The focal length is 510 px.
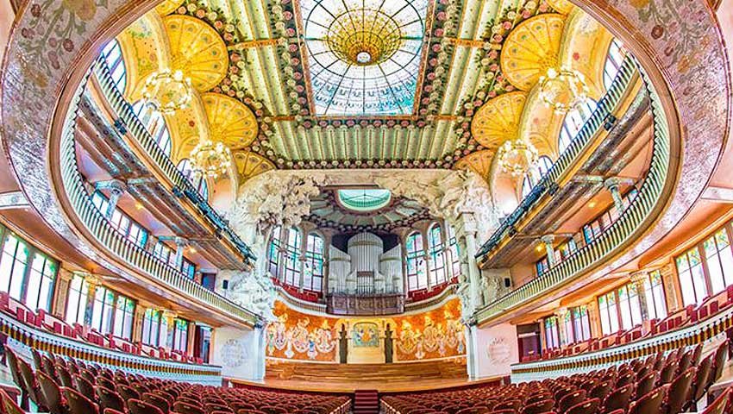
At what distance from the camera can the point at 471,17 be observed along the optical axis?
1505cm

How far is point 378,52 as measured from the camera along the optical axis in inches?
649

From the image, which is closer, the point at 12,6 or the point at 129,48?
the point at 12,6

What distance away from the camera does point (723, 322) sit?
7930 mm

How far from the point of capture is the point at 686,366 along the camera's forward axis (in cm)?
570

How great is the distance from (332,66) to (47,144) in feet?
37.0

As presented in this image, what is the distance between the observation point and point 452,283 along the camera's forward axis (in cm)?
2631

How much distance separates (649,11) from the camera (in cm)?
621

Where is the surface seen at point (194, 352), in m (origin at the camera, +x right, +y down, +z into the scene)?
(-7.48, 6.31, 22.02)

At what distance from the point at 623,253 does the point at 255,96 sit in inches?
516

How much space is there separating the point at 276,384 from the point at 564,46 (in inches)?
678

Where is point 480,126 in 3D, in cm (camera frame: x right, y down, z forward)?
(463, -327, 2053)

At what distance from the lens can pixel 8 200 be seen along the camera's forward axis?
980 cm

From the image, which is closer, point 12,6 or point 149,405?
point 149,405

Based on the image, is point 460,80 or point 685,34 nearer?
point 685,34

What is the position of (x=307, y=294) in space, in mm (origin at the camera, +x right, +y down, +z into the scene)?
(-3478, 5153, 29828)

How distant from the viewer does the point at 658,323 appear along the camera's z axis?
12.1 m

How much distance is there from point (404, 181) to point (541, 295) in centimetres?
899

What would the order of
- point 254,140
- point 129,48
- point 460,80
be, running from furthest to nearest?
point 254,140
point 460,80
point 129,48

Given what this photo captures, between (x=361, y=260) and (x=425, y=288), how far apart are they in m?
4.80

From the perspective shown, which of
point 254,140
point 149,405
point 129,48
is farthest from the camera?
point 254,140

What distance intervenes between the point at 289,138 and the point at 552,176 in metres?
10.8

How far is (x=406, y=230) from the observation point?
33.0m
